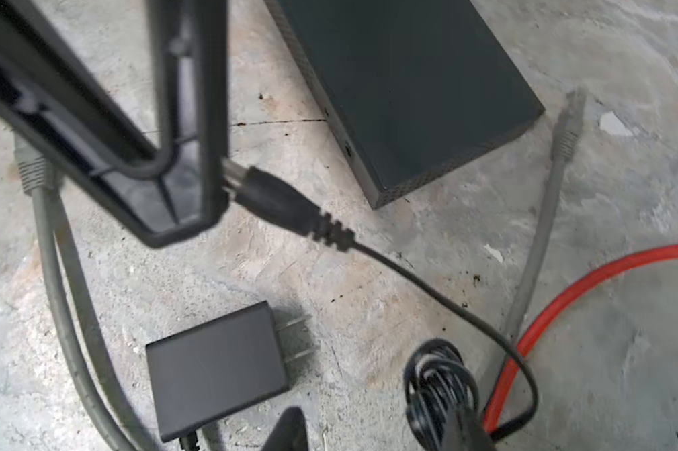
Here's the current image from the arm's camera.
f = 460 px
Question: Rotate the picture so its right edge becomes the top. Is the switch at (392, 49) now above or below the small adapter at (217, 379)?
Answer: above

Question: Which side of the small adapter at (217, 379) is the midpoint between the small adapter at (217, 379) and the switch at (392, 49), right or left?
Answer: right

